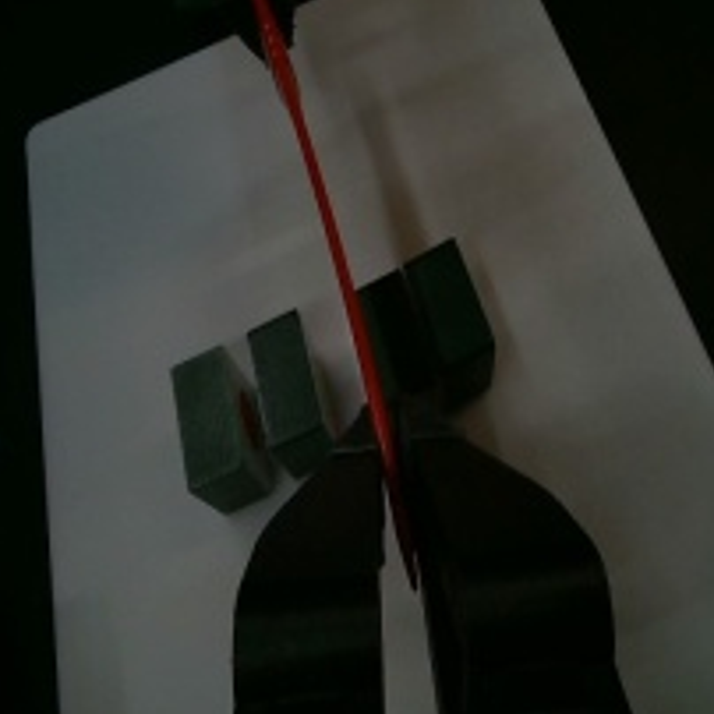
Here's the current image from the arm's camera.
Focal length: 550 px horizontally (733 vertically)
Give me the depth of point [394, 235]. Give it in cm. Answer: 23.6 cm.
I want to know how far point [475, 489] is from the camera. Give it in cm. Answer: 9.1 cm.
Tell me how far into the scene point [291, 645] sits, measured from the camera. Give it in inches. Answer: 2.8 in.
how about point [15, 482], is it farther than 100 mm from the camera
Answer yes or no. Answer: Yes.
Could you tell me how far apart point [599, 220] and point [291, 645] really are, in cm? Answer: 19.8 cm.
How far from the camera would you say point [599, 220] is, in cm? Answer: 22.1 cm.
